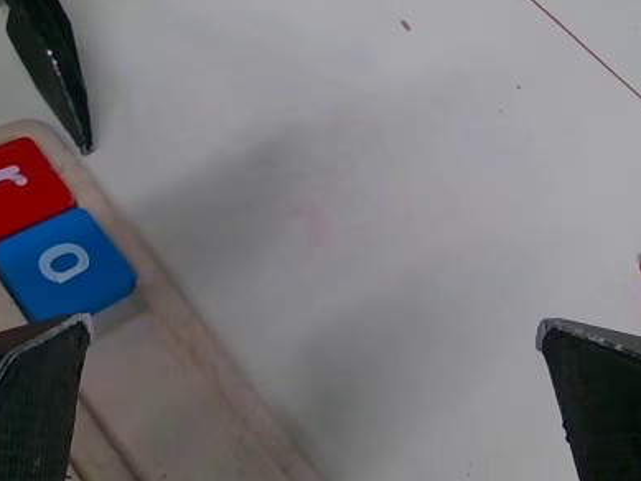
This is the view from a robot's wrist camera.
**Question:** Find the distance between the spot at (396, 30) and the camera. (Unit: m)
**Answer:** 0.319 meters.

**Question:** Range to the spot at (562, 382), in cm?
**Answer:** 9.7 centimeters.

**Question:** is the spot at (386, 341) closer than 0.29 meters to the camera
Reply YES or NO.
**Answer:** YES.

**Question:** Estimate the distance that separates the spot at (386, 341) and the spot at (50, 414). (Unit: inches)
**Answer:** 6.0 inches.

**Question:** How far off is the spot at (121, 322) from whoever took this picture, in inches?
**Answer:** 7.7 inches.

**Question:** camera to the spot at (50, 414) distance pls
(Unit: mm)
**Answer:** 81 millimeters.

